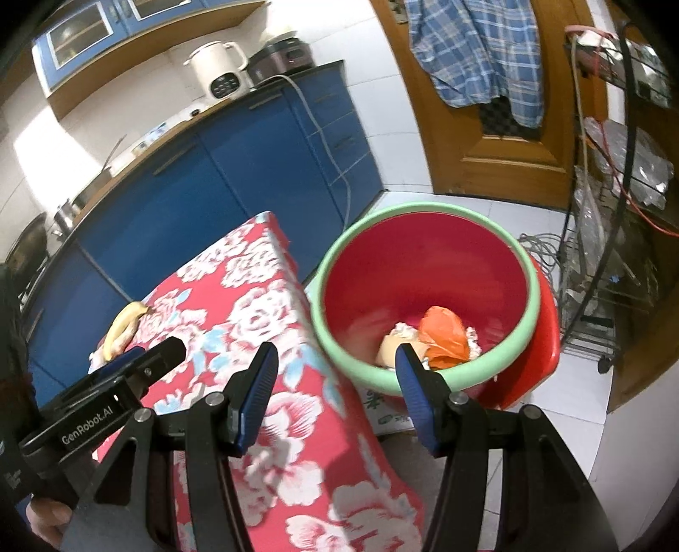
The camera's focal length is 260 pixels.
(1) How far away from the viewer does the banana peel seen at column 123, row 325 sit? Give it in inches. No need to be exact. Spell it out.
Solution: Fifteen inches.
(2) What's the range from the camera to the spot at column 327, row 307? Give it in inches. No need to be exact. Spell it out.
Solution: Eleven inches.
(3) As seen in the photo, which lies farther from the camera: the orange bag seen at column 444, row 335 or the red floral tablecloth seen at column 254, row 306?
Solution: The orange bag.
